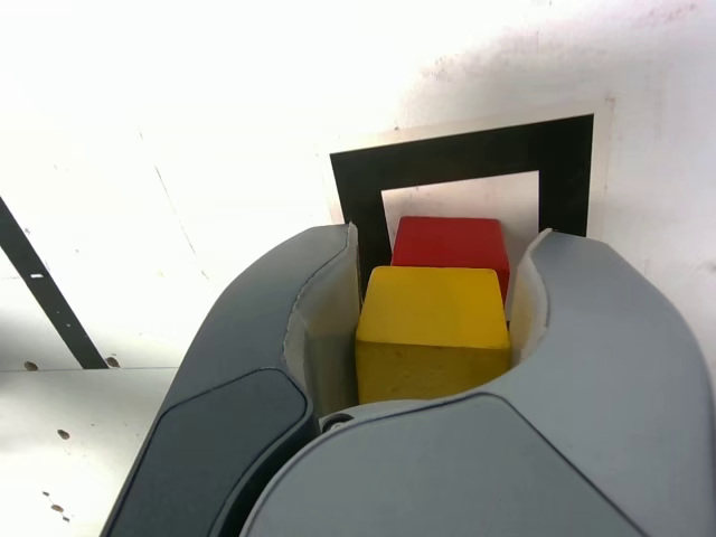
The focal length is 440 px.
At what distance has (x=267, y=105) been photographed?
17.0 cm

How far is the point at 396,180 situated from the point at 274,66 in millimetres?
63

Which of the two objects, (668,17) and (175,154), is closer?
(668,17)

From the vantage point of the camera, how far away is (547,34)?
14.2 cm

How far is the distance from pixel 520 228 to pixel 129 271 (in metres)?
0.192

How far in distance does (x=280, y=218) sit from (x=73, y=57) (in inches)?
4.07

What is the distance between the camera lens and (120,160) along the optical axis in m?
0.193

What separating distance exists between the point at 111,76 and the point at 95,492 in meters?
0.337

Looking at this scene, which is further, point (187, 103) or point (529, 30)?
point (187, 103)

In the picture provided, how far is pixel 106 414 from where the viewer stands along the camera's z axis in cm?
29.4

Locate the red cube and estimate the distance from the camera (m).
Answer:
(451, 241), 0.162 m

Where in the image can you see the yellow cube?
[430, 330]

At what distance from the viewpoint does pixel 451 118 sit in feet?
0.527

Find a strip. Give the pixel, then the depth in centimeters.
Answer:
(45, 285), 24.2 centimeters

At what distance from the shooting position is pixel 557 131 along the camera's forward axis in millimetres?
157

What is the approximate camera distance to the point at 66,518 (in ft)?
1.276

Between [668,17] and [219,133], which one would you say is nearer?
[668,17]

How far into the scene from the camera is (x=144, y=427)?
295 mm

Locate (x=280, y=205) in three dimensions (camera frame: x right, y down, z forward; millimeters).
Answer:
(-32, -28, 191)

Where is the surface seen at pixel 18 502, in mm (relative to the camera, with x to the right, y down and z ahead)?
(-300, 209, 388)
